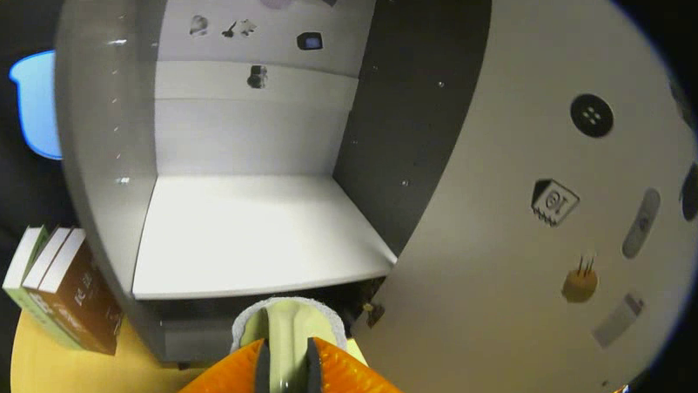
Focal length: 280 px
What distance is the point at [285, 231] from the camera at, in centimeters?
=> 40.7 centimeters
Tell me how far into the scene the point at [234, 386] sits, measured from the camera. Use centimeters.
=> 7.5 centimeters
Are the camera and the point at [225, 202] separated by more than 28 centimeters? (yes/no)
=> yes
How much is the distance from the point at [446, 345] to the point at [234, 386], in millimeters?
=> 301 millimeters
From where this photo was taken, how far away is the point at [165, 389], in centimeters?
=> 31.1 centimeters
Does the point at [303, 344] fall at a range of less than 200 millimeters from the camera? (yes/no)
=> yes
